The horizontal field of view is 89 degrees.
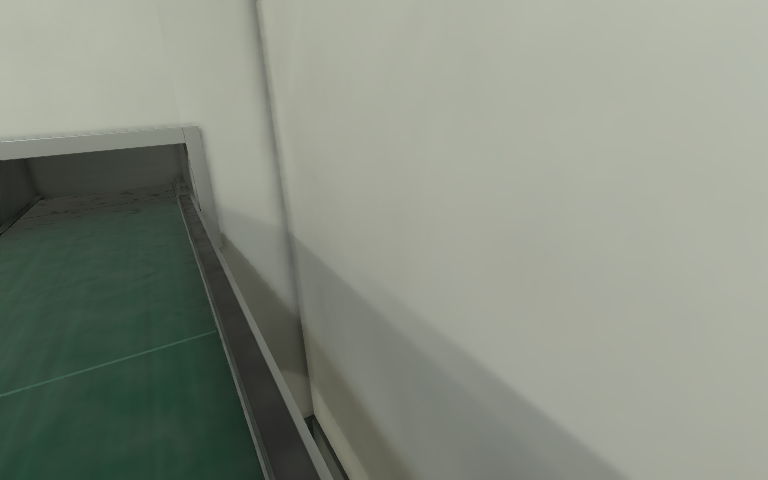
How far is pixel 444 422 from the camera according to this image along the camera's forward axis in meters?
0.476

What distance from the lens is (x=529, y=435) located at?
34.7 centimetres

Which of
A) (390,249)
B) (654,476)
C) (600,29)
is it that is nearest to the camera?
(600,29)

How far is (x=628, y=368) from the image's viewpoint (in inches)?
9.86

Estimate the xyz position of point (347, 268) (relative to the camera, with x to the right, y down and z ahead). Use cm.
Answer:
(-6.0, 4.7, 65.2)

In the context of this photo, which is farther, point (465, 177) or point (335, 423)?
point (335, 423)

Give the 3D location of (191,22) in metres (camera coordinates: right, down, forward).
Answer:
(-0.360, -0.406, 0.736)

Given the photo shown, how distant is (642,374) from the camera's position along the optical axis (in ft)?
0.798

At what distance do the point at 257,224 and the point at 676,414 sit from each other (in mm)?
831

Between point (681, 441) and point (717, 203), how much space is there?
0.466ft

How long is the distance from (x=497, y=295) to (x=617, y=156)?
0.155 metres

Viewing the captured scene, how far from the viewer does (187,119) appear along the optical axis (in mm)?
778

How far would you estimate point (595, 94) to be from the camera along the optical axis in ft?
0.758

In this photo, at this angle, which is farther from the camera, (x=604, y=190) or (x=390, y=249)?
(x=390, y=249)

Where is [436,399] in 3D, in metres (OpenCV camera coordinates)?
(0.064, 0.195, 0.481)

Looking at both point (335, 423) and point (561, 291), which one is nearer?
point (561, 291)

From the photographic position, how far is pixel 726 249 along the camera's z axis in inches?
7.55

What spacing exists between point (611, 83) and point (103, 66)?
31.81 inches

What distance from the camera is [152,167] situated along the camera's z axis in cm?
117.6

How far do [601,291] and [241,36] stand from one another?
2.645ft

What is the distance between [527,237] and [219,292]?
29.0 centimetres

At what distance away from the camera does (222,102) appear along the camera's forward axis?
80.0cm

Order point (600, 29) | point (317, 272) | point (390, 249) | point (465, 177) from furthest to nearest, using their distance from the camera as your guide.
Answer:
point (317, 272) > point (390, 249) > point (465, 177) > point (600, 29)
